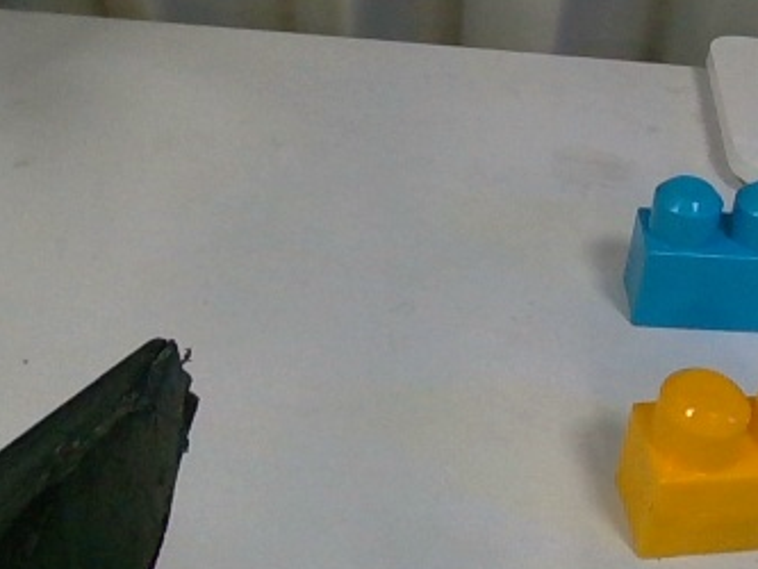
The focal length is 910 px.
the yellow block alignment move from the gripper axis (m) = right 0.070, then down 0.131
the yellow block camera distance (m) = 0.267
